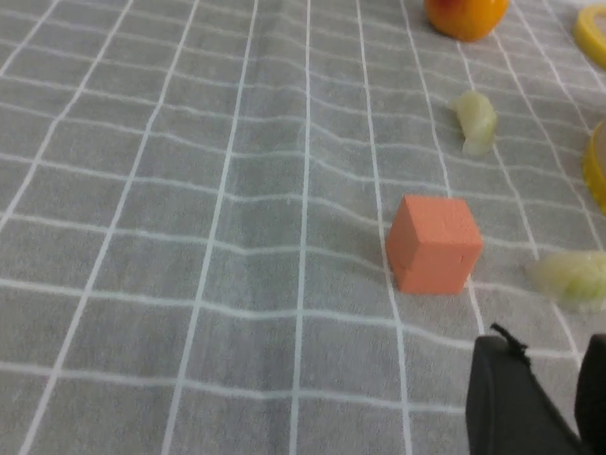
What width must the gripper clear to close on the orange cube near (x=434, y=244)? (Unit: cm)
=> 5 cm
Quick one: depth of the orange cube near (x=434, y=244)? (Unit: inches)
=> 11 in
